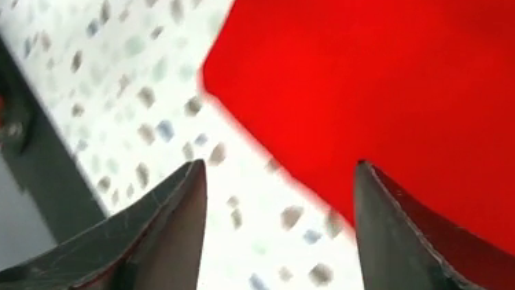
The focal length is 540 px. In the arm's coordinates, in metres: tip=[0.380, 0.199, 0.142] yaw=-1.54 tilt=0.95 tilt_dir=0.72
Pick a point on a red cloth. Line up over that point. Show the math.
Red cloth: at (473, 11)
Where the gripper would land: (461, 109)
Error right in the picture ≈ 0.003 m
Error up in the picture ≈ 0.043 m
Picture right, in the arm's axes = (cos(yaw), sin(yaw)) = (cos(-1.54), sin(-1.54)) = (0.031, -1.000)
Picture up, in the arm's axes = (-sin(yaw), cos(yaw)) = (1.000, 0.031)
Move = error right × picture right + error up × picture up = 0.003 × (0.031, -1.000) + 0.043 × (1.000, 0.031) = (0.043, -0.002) m
Target = tip + move = (0.380, 0.199) + (0.043, -0.002) = (0.423, 0.197) m
Length of the move = √(0.043² + (-0.002)²) = 0.043 m
Lined up before moving (within 0.02 m)? 0.043 ≥ 0.02, so no
